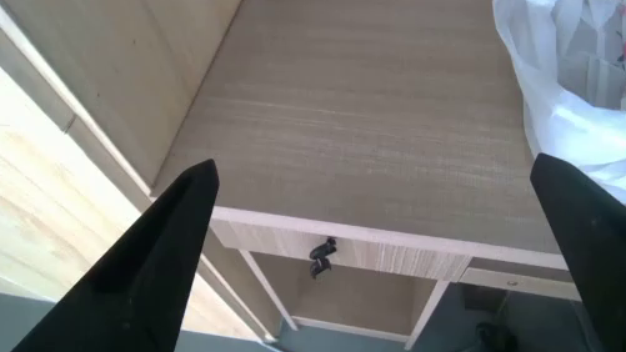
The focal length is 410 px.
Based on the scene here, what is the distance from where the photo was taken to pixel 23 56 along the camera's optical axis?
0.247 meters

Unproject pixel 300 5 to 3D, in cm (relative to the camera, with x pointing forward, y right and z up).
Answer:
(50.9, -1.4, 20.9)

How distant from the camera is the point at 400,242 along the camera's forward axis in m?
0.351

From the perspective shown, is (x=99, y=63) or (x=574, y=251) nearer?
(x=574, y=251)

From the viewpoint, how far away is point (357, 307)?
83.2cm

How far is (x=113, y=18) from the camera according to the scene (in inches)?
12.03

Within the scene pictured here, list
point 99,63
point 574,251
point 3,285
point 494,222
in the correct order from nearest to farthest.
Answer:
point 574,251
point 99,63
point 494,222
point 3,285

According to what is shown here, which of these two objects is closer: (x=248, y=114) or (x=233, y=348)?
(x=248, y=114)

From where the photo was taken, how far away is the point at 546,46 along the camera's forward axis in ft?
1.313

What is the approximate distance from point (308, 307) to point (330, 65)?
0.555 m

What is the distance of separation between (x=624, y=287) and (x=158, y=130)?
0.368 meters

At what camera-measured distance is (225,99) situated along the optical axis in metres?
0.436

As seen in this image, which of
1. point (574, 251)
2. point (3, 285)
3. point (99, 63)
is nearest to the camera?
point (574, 251)

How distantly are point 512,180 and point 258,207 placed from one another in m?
0.228

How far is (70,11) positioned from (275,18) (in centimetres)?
27.3

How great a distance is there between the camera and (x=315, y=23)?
0.490 m

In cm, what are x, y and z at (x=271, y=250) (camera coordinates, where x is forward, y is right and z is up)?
(45.4, -4.5, -8.2)

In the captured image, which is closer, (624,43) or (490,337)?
(624,43)

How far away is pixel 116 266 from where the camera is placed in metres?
0.088

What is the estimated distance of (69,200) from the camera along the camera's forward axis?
1.249 feet

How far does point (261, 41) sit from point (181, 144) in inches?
6.26

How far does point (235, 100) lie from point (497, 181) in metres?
0.270

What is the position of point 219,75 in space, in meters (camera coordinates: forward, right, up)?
(0.456, -0.101, 0.110)
